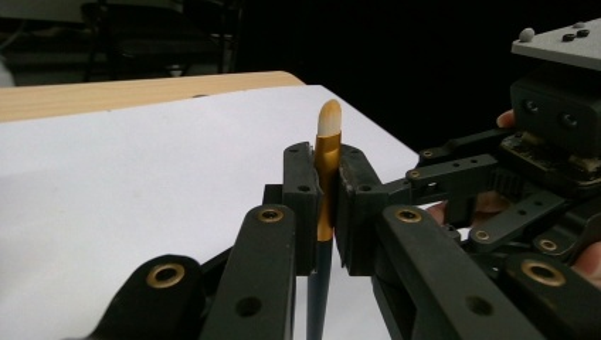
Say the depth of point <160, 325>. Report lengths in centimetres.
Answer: 4.8
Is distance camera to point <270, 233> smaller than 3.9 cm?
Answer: No.
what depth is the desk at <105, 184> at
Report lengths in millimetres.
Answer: 283
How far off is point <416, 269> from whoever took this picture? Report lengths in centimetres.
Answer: 5.9
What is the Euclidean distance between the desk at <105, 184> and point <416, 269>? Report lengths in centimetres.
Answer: 30.2
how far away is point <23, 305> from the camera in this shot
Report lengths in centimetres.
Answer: 19.4
